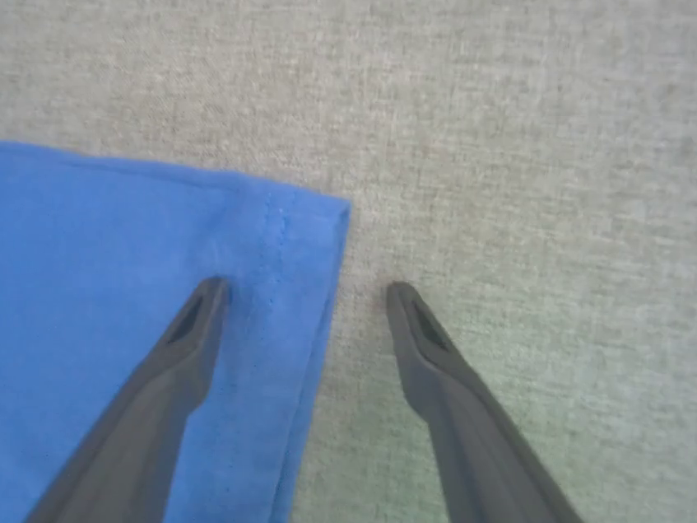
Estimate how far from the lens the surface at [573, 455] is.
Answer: about 9.8 centimetres
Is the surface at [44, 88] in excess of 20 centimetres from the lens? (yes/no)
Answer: no
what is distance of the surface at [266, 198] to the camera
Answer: about 10.1 centimetres
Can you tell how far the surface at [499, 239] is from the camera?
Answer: about 9.9 centimetres
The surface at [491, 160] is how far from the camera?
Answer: about 10.0 centimetres
